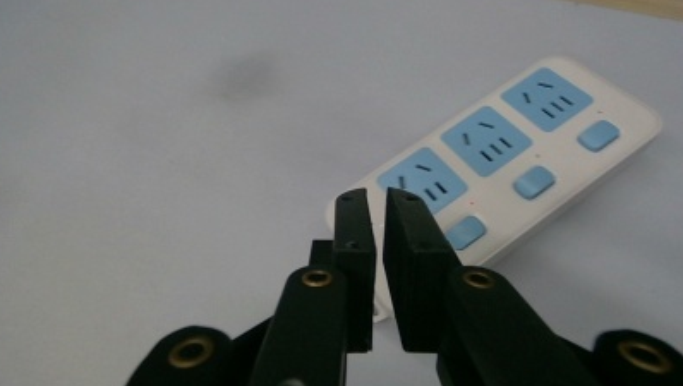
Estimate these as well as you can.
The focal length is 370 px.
Measured from the camera, the strip at x=498, y=170 is 0.184 m away.
From the lens, the surface at x=417, y=295 is about 0.074 m away.
The straight-line distance between the surface at x=126, y=326 and the strip at x=498, y=170 is 0.223 m.
Along the camera's viewing axis, the surface at x=604, y=47 is 0.242 m out.
Of the surface at x=199, y=76 and the surface at x=517, y=119, nearest the camera position is the surface at x=517, y=119.
